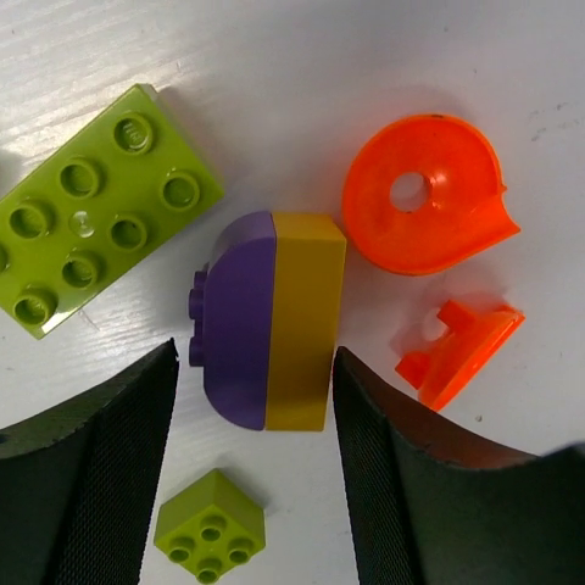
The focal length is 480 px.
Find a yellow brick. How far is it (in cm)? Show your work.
Position in the image: (310, 243)
Edges: (272, 321), (337, 323)
Size in the image = sqrt((337 - 272)^2 + (323 - 321)^2) = 65 px
True size: about 1.8 cm
Depth = focal length * true size / size in the image = 480 * 1.8 / 65 = 13.3 cm
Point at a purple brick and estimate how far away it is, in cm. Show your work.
Position in the image: (230, 297)
Edges: (190, 316), (270, 321)
Size in the image = sqrt((270 - 190)^2 + (321 - 316)^2) = 80 px
True size: about 2.3 cm
Depth = focal length * true size / size in the image = 480 * 2.3 / 80 = 13.8 cm
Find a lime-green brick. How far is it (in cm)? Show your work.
Position in the image: (124, 185)
Edges: (42, 165), (129, 269)
Size in the image = sqrt((129 - 42)^2 + (269 - 165)^2) = 136 px
True size: about 3.1 cm
Depth = focal length * true size / size in the image = 480 * 3.1 / 136 = 10.9 cm
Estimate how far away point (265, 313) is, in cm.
13.3
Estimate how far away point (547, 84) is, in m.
0.145
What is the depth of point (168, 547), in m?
0.183
